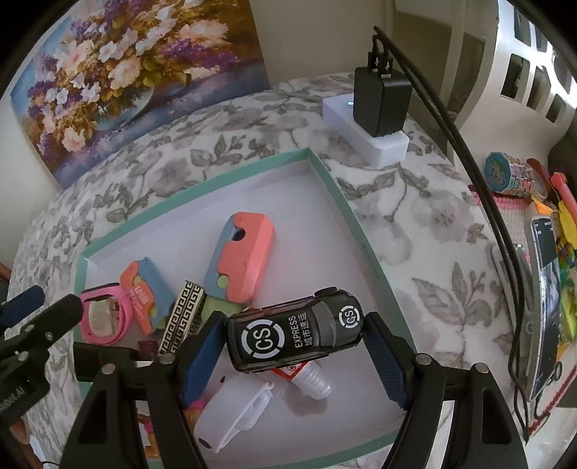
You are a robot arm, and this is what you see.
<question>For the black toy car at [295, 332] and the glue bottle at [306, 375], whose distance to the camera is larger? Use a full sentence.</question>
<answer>Seen from the camera, of the black toy car at [295, 332] and the glue bottle at [306, 375] the further one is the glue bottle.</answer>
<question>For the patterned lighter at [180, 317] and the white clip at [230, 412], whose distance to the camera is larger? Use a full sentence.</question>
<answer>Seen from the camera, of the patterned lighter at [180, 317] and the white clip at [230, 412] the further one is the patterned lighter.</answer>
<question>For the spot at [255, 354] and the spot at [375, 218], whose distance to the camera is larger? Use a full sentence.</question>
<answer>Seen from the camera, of the spot at [255, 354] and the spot at [375, 218] the further one is the spot at [375, 218].</answer>
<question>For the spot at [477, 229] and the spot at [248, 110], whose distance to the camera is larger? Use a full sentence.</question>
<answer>Seen from the camera, of the spot at [477, 229] and the spot at [248, 110] the further one is the spot at [248, 110].</answer>
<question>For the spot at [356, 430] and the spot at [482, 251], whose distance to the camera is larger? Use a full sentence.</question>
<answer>Seen from the camera, of the spot at [356, 430] and the spot at [482, 251] the further one is the spot at [482, 251].</answer>
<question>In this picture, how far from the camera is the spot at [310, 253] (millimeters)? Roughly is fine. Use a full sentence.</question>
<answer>The estimated depth of the spot at [310, 253] from the camera is 170mm.</answer>
